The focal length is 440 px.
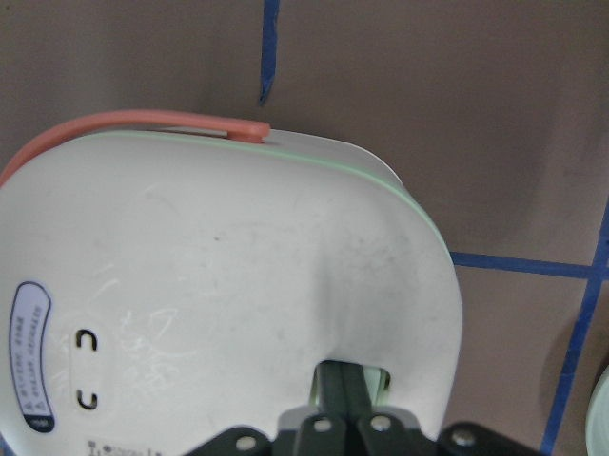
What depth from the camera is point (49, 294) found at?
0.502 ft

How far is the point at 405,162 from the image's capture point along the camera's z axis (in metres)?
0.304

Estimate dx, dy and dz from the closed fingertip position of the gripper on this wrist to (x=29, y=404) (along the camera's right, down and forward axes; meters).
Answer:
(-0.115, 0.007, 0.002)

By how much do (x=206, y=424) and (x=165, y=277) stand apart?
0.055 metres

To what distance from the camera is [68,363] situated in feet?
0.515

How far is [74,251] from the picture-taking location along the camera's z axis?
0.490 ft

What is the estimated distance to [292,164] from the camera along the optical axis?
14.7 centimetres

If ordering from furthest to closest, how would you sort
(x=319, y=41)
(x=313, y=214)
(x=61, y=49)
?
(x=61, y=49), (x=319, y=41), (x=313, y=214)

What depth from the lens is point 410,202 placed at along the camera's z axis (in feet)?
0.474

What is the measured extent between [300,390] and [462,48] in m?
0.240

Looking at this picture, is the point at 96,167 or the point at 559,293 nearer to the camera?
the point at 96,167

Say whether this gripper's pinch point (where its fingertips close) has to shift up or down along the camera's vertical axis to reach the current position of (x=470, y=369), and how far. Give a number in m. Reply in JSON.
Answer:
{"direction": "down", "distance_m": 0.052}

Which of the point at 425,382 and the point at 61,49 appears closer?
the point at 425,382

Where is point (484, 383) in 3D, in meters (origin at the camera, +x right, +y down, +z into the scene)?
(0.136, 0.123, 0.342)

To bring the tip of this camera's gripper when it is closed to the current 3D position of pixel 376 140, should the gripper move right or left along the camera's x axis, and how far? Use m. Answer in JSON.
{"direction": "right", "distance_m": 0.035}

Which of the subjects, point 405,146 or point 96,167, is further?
point 405,146

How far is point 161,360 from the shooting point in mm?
154

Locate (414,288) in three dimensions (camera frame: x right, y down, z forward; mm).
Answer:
(34, 21, 145)

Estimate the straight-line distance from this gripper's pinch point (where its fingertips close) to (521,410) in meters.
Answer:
0.256

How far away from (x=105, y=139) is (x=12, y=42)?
0.788 feet

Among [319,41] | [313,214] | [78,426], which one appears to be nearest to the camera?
[313,214]

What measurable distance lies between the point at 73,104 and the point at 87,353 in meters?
0.237

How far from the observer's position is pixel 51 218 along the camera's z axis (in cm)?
14.9

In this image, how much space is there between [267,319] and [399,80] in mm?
204

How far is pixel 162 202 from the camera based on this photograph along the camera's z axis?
14.5cm

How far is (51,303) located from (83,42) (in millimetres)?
234

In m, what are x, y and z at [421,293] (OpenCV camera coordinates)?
(0.037, 0.023, 0.146)
